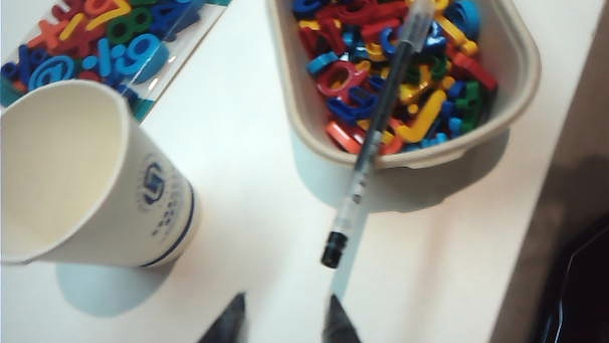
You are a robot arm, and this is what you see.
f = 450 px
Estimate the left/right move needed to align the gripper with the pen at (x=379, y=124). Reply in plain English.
It's 2.9 centimetres right.
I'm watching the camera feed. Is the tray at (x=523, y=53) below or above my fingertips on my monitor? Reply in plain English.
In the camera image, the tray at (x=523, y=53) is above the fingertips.
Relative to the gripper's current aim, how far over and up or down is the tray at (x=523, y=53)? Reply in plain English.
9.3 centimetres right and 1.1 centimetres up.
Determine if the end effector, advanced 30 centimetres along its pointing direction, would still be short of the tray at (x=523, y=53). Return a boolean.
False
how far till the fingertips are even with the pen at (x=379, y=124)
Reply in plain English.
10.4 centimetres forward.
